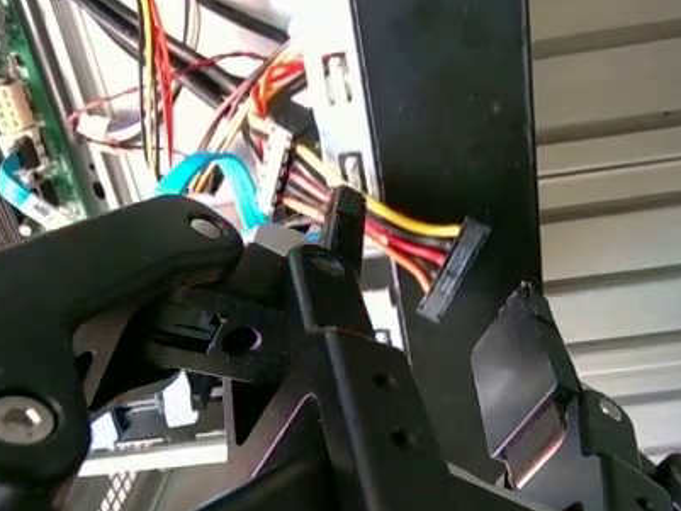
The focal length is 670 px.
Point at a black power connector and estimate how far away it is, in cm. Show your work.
Position in the image: (447, 265)
Edge pixels: (428, 319), (480, 222)
Size in the image = √((480 − 428)² + (319 − 222)²) = 110 px
True size ≈ 2.5 cm
Depth = focal length × true size / size in the image = 670 × 2.5 / 110 = 15.2 cm
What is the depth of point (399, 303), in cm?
16.8
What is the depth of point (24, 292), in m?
0.08
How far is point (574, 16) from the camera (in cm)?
29.4
